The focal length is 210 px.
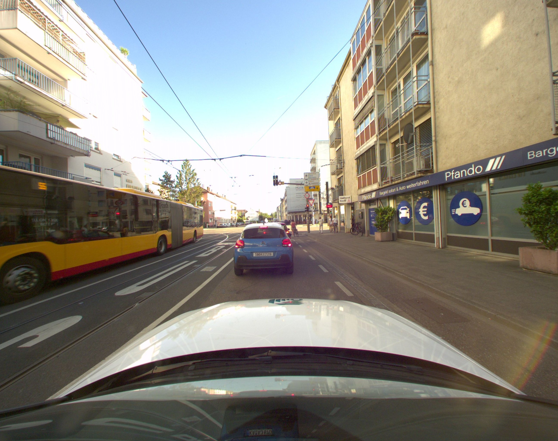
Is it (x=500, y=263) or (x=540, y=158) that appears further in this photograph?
(x=500, y=263)

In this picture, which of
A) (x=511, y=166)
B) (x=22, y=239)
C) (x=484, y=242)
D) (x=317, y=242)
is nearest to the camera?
(x=22, y=239)

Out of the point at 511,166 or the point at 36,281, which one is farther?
the point at 511,166

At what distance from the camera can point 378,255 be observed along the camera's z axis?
298 inches

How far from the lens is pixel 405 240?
10.6m

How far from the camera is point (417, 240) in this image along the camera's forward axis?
9697 mm

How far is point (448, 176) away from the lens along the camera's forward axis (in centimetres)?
721

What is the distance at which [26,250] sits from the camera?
4451 millimetres

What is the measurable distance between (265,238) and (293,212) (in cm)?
6842

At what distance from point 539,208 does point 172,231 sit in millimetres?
13593

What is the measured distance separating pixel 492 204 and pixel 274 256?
22.3ft

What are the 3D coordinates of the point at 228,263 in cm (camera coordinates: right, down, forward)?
(-202, 160, 768)

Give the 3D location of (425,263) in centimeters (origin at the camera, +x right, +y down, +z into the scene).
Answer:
(405, 126, 595)

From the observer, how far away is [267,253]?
5647mm

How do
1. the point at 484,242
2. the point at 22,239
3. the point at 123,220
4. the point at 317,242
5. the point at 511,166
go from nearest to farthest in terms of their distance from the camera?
1. the point at 22,239
2. the point at 511,166
3. the point at 484,242
4. the point at 123,220
5. the point at 317,242

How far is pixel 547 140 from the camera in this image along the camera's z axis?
4593 mm

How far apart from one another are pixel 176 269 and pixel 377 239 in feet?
32.8

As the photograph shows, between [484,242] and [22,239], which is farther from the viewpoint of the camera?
[484,242]

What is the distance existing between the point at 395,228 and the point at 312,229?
64.9 ft

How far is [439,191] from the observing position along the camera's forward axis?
8103 mm

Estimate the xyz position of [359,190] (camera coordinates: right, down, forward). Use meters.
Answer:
(5.26, -1.95, 14.29)

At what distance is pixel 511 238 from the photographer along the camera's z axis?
586 cm

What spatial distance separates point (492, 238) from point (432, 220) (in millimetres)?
2510
